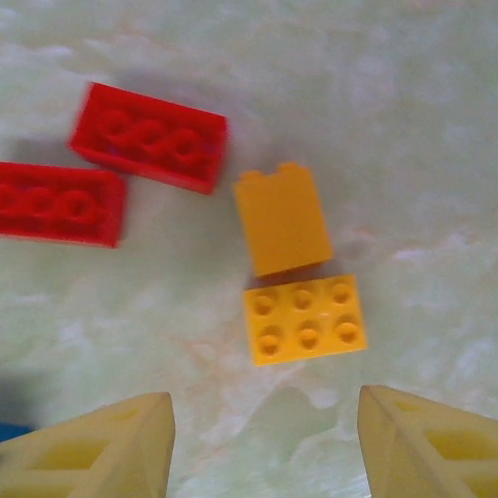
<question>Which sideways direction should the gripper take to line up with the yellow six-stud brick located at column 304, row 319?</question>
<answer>right</answer>
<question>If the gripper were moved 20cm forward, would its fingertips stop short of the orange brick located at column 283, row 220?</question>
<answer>Nope</answer>
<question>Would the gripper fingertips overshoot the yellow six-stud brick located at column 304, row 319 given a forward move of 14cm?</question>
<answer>Yep</answer>
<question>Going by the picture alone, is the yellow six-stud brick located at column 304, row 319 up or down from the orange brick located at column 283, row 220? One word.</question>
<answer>down</answer>
